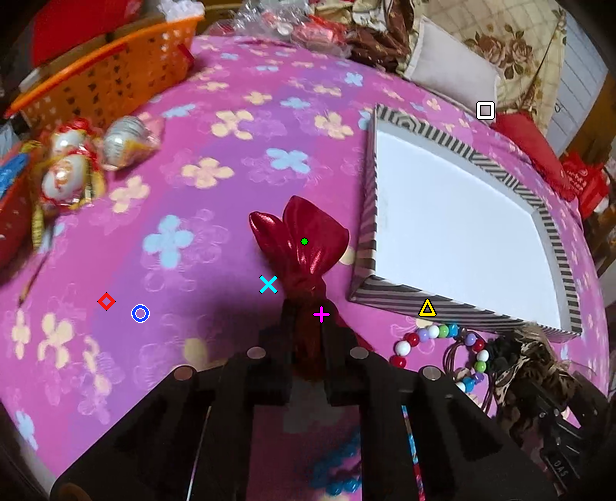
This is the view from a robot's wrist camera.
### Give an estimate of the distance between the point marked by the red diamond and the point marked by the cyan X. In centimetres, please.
11.3

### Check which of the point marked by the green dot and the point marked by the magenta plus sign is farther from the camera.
point marked by the green dot

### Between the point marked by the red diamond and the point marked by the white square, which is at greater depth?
point marked by the white square

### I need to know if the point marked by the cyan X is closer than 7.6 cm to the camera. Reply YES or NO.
NO

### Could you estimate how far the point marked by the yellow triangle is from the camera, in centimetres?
12.5

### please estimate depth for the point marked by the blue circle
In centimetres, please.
11.6

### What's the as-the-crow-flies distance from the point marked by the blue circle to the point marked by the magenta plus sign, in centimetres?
10.8

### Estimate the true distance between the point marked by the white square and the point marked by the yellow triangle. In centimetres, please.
92.8

